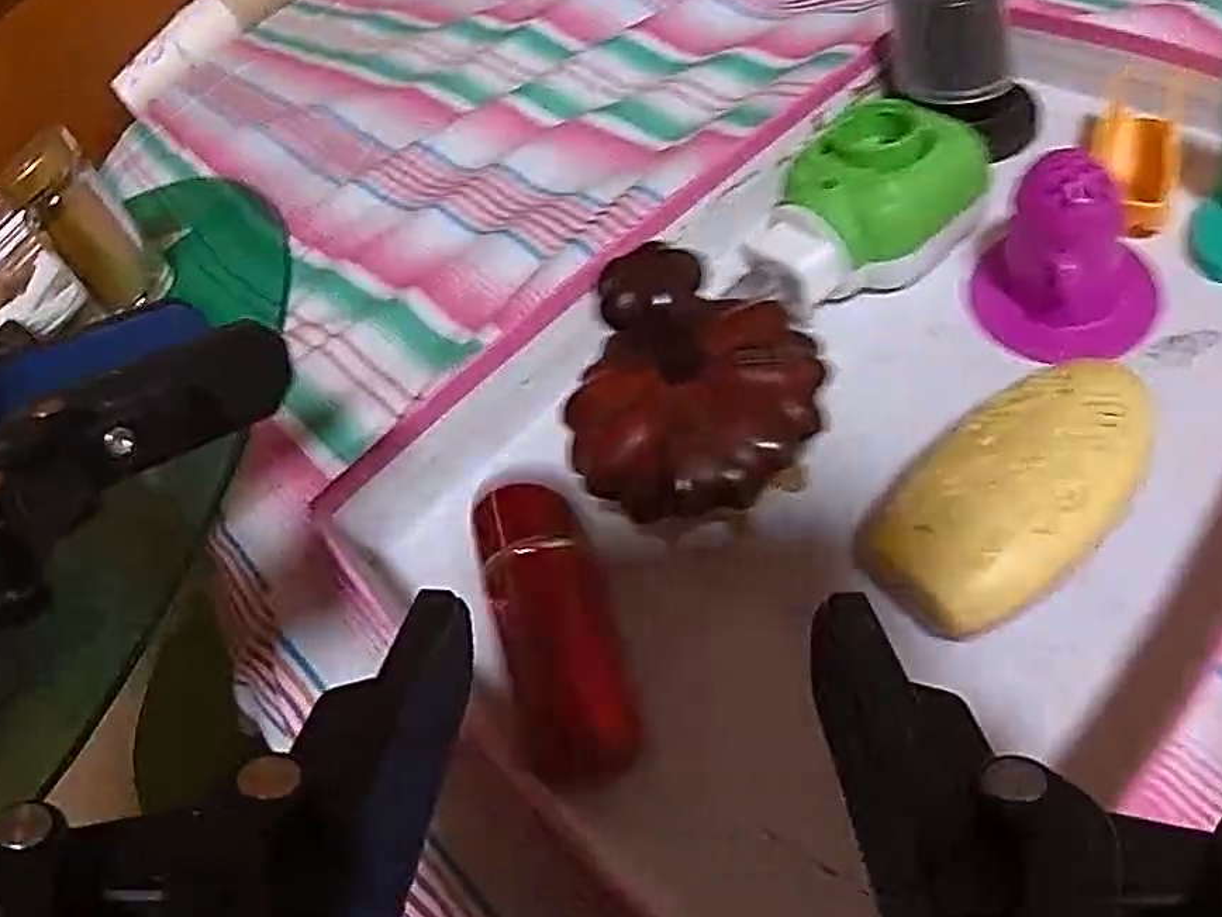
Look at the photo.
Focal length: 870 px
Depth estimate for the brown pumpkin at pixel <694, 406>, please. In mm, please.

189 mm

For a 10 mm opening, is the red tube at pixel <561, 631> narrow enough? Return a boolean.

false

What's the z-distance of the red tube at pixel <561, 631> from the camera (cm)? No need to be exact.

18 cm

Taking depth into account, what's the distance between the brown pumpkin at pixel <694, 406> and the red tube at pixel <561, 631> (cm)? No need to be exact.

6 cm

